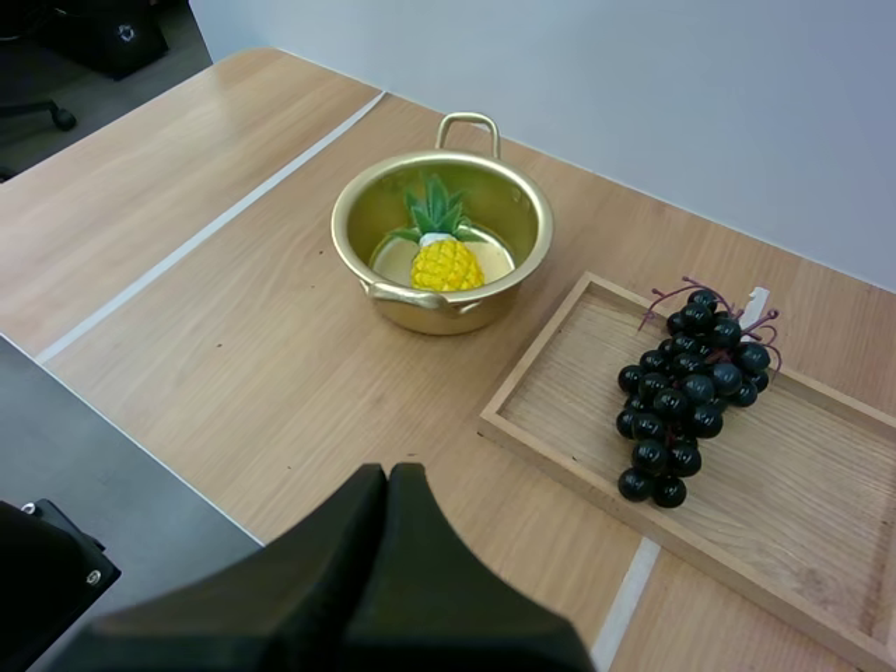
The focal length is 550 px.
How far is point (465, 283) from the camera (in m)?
0.39
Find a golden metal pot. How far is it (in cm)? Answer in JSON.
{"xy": [506, 203], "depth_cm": 45.9}
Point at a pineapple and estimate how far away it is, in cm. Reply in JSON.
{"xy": [445, 266], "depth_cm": 39.5}
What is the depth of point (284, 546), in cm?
7.7
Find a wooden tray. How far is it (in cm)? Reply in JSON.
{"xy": [786, 517], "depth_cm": 34.1}
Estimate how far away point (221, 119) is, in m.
0.60
